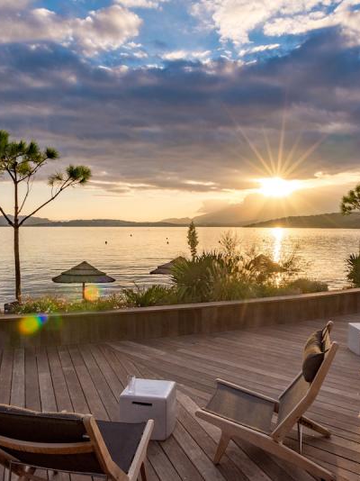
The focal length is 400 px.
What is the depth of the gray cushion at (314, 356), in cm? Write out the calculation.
Edges: (318, 330), (310, 383)
Actual span ≈ 33.6 cm
Span in pixels = √((318 - 310)² + (383 - 330)²) = 54 px
Distance = focal length × actual span / span in pixels = 400 × 33.6 / 54 = 248.9 cm
